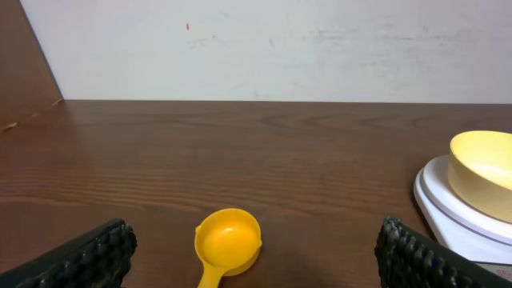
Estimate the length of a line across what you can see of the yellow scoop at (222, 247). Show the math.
Actual size: about 6.4 cm
Opposite edges: (196, 250), (261, 244)
Apparent size = sqrt((261 - 196)^2 + (250 - 244)^2) = 65 px
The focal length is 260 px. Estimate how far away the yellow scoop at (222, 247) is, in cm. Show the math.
Distance from the camera = focal length * actual size / apparent size = 260 * 6.4 / 65 = 25.6 cm
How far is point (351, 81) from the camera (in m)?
0.573
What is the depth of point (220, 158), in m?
0.415
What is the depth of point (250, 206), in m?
0.325
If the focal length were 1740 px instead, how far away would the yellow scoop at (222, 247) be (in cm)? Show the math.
Distance from the camera = focal length * actual size / apparent size = 1740 * 6.4 / 65 = 171.3 cm
